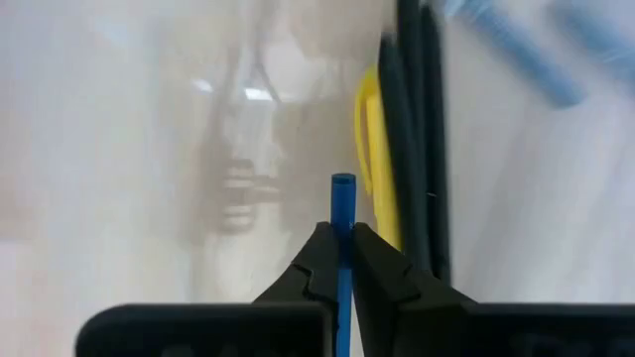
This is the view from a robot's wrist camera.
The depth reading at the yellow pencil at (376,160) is 12.7cm.
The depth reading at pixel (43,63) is 13.1cm.
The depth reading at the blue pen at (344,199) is 9.6cm.
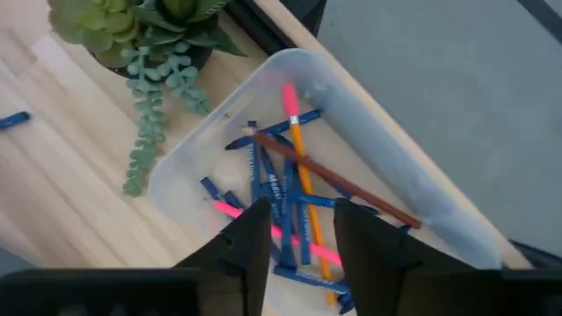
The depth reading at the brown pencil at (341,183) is 24.2cm.
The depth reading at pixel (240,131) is 26.0cm.
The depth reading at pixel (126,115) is 26.1cm.
